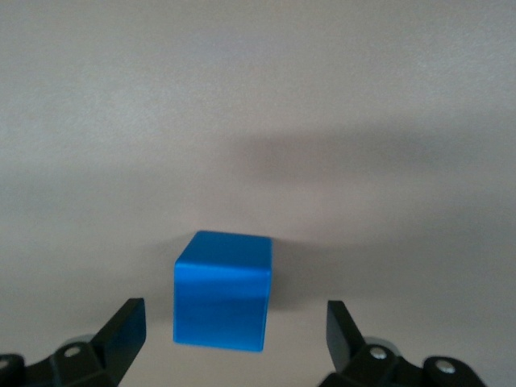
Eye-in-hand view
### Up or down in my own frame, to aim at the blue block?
Up

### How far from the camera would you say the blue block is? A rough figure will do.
16 centimetres

